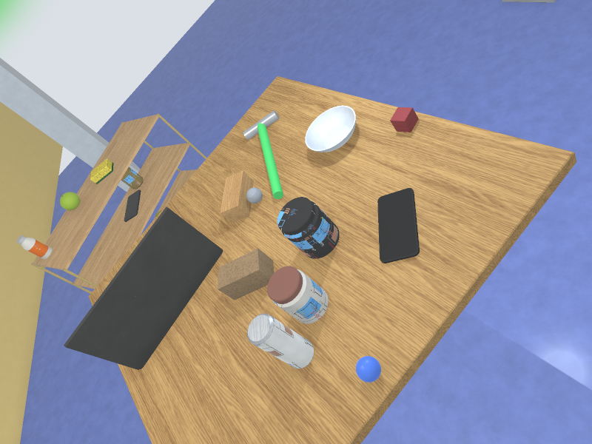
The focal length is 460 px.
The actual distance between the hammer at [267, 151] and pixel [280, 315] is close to 47.5 cm.
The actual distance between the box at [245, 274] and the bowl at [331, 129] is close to 43.1 cm.
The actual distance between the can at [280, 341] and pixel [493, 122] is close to 168.9 cm.
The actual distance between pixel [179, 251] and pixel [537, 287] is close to 121.4 cm.
